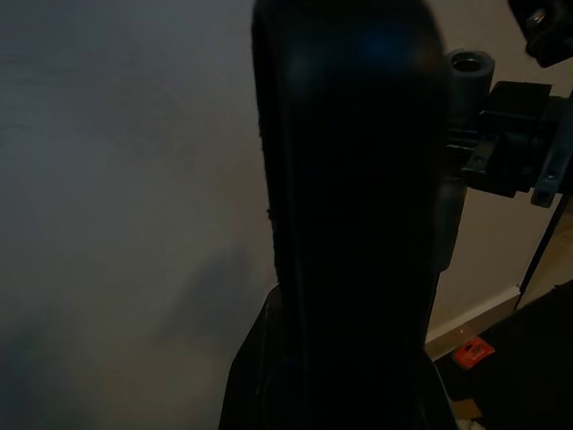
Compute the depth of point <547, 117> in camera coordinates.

roughly 0.182 meters

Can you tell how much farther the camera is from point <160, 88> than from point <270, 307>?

roughly 0.241 meters

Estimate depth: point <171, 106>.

roughly 0.338 meters

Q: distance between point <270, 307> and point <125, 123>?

roughly 0.296 meters

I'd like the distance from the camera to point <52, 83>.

roughly 0.288 meters

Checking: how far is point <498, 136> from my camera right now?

roughly 0.194 meters

